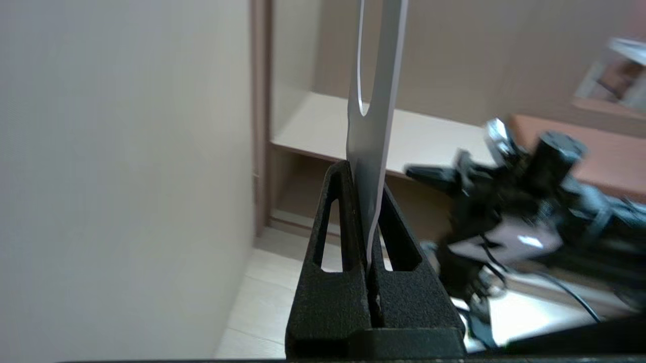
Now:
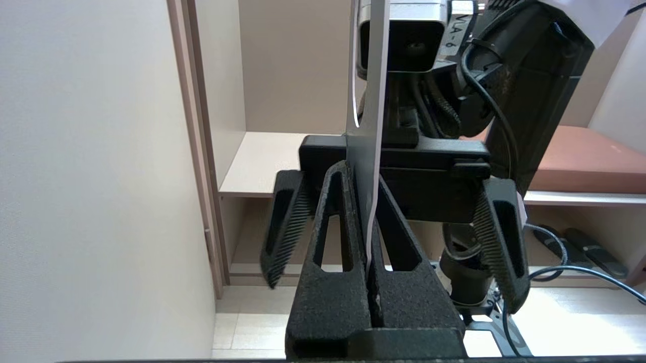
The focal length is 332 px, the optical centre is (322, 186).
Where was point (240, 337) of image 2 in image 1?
[268, 272]
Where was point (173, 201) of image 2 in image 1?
[226, 143]
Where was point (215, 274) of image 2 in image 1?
[258, 213]
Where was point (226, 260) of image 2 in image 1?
[270, 205]
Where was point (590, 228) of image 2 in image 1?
out of view
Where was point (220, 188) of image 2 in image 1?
[273, 140]
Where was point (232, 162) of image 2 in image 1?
[292, 118]
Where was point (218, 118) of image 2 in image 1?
[283, 75]
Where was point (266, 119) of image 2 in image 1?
[332, 82]
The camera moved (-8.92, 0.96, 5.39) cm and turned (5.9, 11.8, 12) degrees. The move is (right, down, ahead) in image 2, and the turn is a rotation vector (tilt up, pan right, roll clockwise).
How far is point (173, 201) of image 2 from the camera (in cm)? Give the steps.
Same point in image 1: (226, 143)
Lens distortion: small
Corrected for the turn = (226, 143) rotated by (-5.9, -11.8, -12) degrees = (143, 205)
Shift in x = 143 - 173 = -30 px
Pixels from centre = 143 - 322 = -179 px
Depth = (focal length * move right - pixels from centre * move ahead) / shift = (332 * (-8.92) - (-179) * 5.39) / (-30) = (-2961.44 - (-964.81)) / (-30) = -1996.63 / (-30) = 66.6 cm
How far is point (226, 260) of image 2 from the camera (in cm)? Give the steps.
Same point in image 1: (270, 205)
Lens distortion: small
Corrected for the turn = (270, 205) rotated by (-5.9, -11.8, -12) degrees = (205, 260)
Shift in x = 205 - 226 = -21 px
Pixels from centre = 205 - 322 = -117 px
Depth = (focal length * move right - pixels from centre * move ahead) / shift = (332 * (-8.92) - (-117) * 5.39) / (-21) = (-2961.44 - (-630.63)) / (-21) = -2330.81 / (-21) = 111.0 cm
